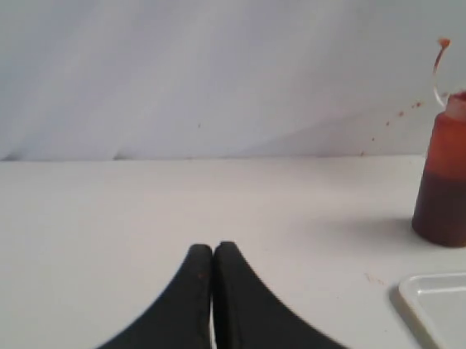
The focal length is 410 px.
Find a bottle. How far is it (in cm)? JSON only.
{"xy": [445, 191], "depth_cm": 45.1}
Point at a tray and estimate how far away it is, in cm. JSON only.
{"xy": [442, 313], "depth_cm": 37.5}
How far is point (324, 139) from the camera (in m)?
0.695
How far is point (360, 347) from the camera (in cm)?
34.1
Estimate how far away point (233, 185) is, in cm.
61.4
